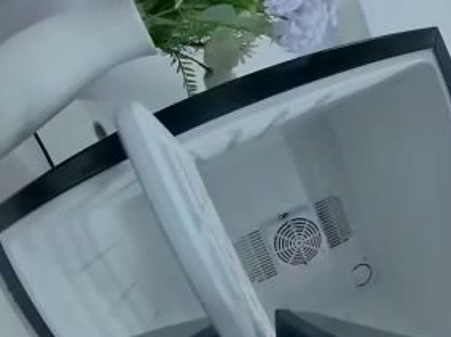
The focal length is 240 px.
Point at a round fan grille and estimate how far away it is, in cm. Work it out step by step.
Location: (300, 239)
Edges: (274, 241), (321, 241)
Apparent span = 321 − 274 = 47 px
Real span ≈ 7.7 cm
Depth = focal length × real span / apparent span = 240 × 7.7 / 47 = 39.3 cm
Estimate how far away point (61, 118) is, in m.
0.372
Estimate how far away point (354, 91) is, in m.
0.196
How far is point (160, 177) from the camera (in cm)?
7.3
